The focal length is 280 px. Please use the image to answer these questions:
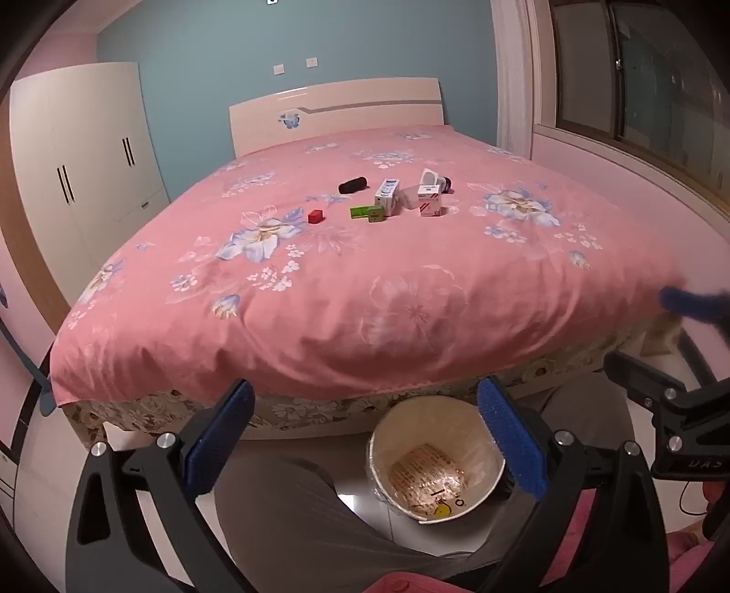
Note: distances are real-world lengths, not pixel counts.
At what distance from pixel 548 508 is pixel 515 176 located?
3.173ft

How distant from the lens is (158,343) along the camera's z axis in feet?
1.120

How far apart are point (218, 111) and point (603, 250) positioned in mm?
2665

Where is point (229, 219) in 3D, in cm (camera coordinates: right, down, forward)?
(-38.2, -23.3, 68.3)

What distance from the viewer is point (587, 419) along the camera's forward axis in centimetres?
25.6

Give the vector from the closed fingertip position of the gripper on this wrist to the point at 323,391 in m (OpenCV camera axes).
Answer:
(-0.064, 0.093, 0.258)

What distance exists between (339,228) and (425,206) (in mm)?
181

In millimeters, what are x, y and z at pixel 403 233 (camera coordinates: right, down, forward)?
(64, -126, 492)

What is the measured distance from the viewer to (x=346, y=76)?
1.699 m

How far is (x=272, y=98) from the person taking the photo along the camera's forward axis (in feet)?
5.626

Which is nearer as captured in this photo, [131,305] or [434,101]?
[131,305]

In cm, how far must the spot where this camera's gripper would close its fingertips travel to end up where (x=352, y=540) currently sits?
21.8

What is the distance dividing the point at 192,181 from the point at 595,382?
9.630 feet

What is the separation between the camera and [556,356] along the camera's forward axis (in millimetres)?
463

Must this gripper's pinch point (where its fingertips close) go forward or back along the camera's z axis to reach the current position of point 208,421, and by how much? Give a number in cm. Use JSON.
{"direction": "back", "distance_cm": 5.4}

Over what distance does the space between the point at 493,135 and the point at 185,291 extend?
2661 millimetres

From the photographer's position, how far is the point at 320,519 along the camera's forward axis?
0.228m

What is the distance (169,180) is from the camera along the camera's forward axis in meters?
2.009

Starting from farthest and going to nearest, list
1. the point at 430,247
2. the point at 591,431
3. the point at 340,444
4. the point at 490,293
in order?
the point at 340,444 > the point at 430,247 > the point at 490,293 > the point at 591,431

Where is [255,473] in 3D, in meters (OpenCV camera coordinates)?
(-0.137, 0.208, 0.275)

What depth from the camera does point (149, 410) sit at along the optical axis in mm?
435

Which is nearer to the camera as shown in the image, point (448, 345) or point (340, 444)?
point (448, 345)

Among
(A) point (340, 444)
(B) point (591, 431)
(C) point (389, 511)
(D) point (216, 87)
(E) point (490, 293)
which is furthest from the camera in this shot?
(D) point (216, 87)

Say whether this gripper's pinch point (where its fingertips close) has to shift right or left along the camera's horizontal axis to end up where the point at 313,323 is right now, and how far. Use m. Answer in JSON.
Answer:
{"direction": "left", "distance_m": 0.072}

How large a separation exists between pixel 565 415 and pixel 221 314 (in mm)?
516

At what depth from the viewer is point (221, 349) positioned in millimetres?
350

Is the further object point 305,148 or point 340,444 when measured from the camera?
point 305,148
